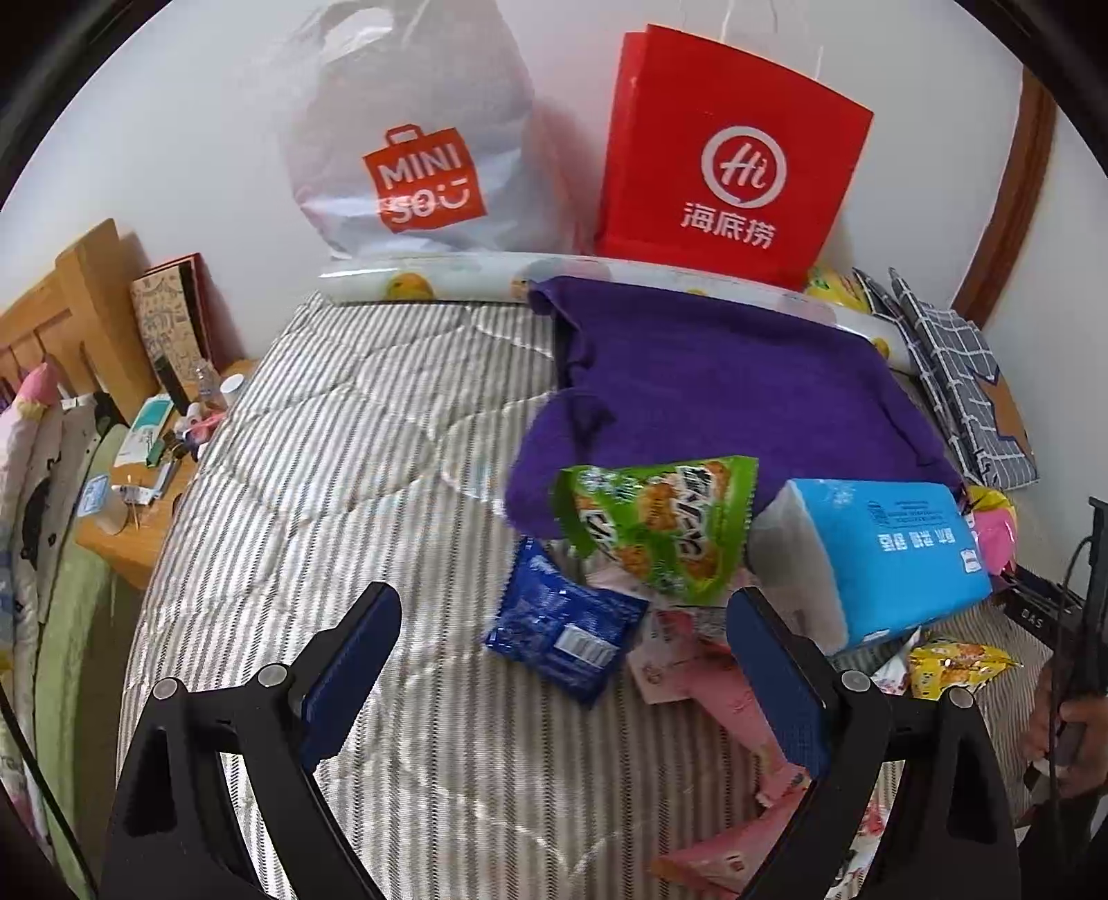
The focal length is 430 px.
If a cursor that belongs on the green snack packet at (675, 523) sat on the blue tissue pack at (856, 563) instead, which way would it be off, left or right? Right
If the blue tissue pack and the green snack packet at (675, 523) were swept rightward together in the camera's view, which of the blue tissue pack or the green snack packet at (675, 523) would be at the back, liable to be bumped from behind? The green snack packet
